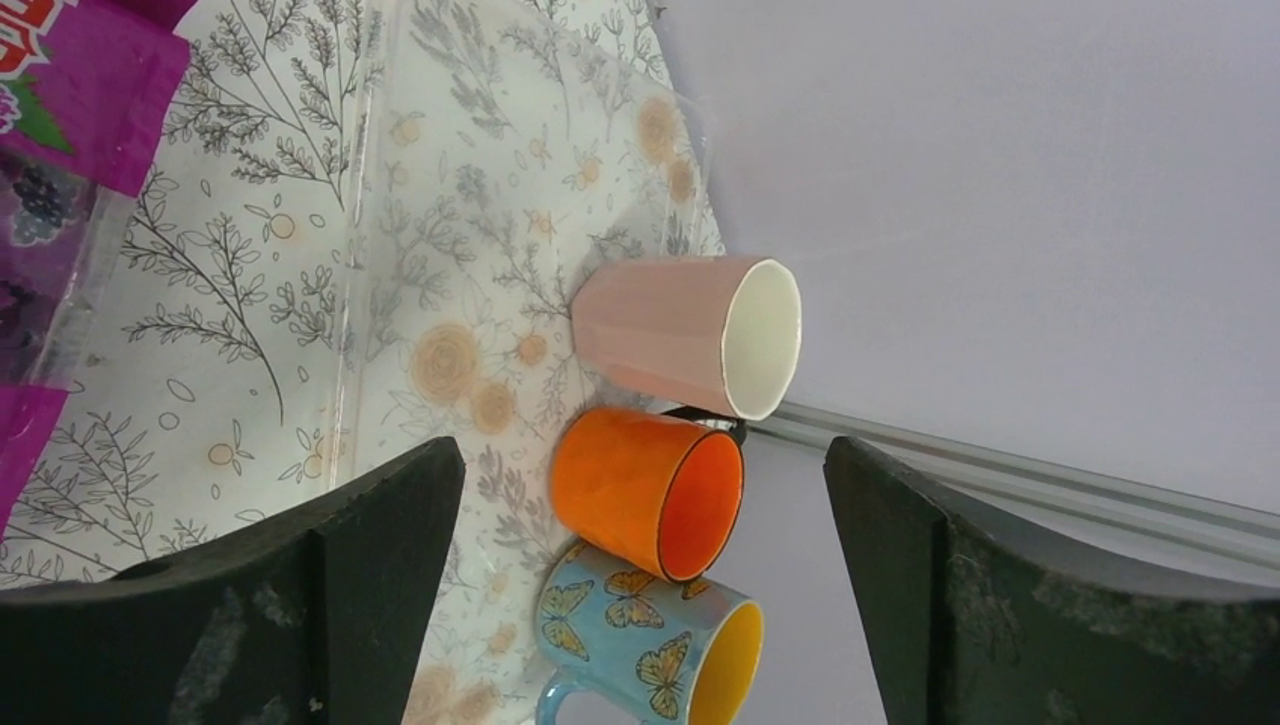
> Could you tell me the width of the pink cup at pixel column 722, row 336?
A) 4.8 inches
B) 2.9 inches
B
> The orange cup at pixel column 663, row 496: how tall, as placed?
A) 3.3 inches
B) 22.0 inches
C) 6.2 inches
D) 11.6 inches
A
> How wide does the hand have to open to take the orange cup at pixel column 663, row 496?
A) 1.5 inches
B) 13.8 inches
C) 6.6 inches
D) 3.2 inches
D
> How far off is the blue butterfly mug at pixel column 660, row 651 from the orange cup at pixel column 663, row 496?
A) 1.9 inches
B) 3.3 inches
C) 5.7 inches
B
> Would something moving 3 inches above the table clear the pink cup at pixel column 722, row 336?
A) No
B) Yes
A
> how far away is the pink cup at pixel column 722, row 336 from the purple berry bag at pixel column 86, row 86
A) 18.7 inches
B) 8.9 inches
B
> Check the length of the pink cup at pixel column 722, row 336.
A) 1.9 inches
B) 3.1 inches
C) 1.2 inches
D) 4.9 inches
D
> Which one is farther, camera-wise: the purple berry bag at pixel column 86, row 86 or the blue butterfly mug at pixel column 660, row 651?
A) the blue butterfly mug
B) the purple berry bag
A
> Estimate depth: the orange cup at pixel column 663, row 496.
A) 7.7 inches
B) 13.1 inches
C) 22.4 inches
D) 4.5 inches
B
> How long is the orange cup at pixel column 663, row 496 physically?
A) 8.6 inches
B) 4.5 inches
B
